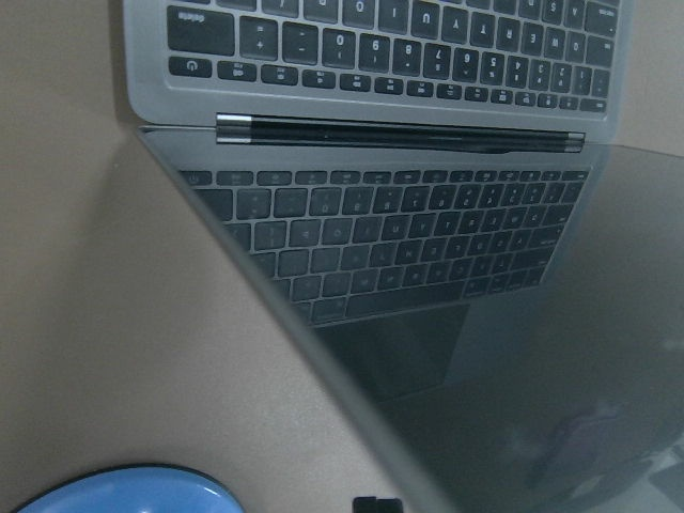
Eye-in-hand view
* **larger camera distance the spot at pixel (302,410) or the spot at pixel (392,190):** The spot at pixel (302,410)
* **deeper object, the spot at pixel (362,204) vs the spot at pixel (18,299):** The spot at pixel (18,299)
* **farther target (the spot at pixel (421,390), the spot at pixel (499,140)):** The spot at pixel (499,140)
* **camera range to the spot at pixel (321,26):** 22.2 centimetres
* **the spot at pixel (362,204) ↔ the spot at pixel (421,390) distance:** 7.4 centimetres
